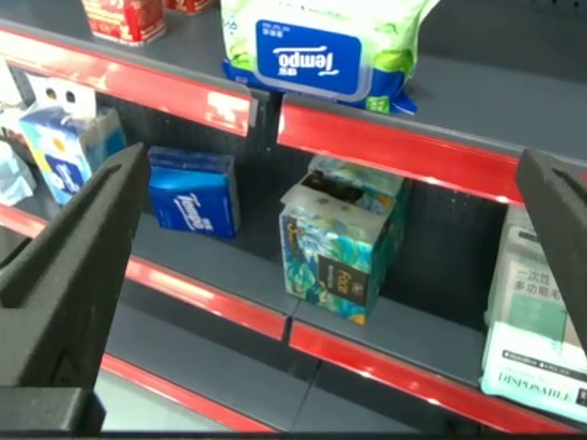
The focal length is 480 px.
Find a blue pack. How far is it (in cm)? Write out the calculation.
Location: (192, 192)
Edges: (187, 231), (197, 152)
Apparent size = √((197 − 187)² + (231 − 152)²) = 80 px
True size ≈ 13.2 cm
Distance = focal length × true size / apparent size = 480 × 13.2 / 80 = 79.2 cm
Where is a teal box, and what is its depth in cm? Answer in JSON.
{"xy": [336, 236], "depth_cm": 58.7}
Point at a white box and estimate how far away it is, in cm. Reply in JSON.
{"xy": [535, 331], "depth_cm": 62.3}
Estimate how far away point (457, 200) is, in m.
0.82
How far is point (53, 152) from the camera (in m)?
0.74
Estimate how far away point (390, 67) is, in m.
0.40
